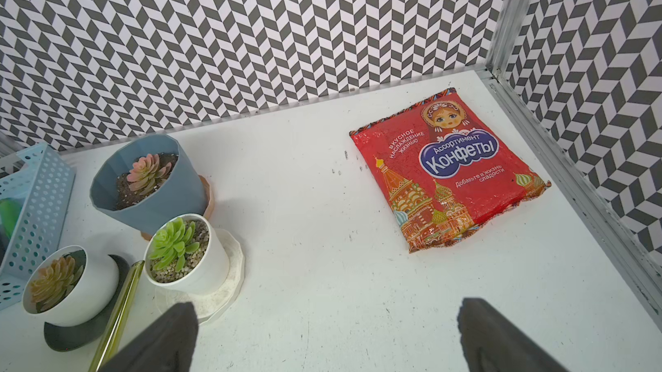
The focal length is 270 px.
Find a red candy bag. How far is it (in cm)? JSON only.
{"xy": [450, 176], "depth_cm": 40.9}
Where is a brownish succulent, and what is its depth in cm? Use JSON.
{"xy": [147, 176], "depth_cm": 42.5}
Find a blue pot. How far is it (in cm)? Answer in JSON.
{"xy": [180, 197], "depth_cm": 42.9}
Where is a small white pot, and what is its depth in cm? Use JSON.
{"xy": [92, 292], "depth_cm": 40.4}
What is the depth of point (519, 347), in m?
0.067
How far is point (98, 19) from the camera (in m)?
0.502
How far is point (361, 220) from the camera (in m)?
0.442
